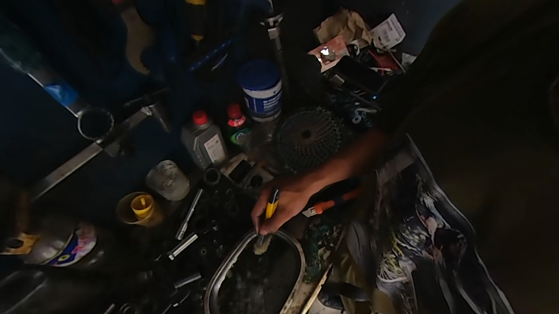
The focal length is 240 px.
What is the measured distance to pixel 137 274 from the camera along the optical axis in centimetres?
50.7

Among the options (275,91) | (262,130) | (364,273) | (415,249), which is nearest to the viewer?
(415,249)

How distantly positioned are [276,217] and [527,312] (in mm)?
325

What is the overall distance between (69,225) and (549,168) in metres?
0.54

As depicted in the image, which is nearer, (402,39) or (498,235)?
(498,235)

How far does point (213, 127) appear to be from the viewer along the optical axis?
21.77 inches

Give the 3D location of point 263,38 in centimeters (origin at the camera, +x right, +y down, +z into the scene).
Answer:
(-3.9, -28.5, 57.7)

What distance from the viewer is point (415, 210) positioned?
0.24 meters

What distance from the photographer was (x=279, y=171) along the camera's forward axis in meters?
0.64

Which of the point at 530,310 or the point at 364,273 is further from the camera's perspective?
the point at 364,273

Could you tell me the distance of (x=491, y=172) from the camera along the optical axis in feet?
0.59

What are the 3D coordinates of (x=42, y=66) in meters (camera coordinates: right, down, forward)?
(-0.287, -0.110, 0.291)

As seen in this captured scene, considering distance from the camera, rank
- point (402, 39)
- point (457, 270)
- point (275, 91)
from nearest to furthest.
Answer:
1. point (457, 270)
2. point (275, 91)
3. point (402, 39)

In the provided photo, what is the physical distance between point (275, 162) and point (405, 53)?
543 millimetres

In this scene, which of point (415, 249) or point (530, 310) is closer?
point (530, 310)

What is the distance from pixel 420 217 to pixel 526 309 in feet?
0.32

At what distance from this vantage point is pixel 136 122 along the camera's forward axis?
0.43 m

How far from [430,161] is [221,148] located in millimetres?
488

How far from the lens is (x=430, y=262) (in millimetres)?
255

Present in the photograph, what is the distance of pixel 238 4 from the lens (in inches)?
19.07

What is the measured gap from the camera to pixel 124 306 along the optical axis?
480 mm

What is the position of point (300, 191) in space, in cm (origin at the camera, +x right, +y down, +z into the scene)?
(3.7, 6.2, 43.4)

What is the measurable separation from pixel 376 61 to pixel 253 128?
1.541 ft
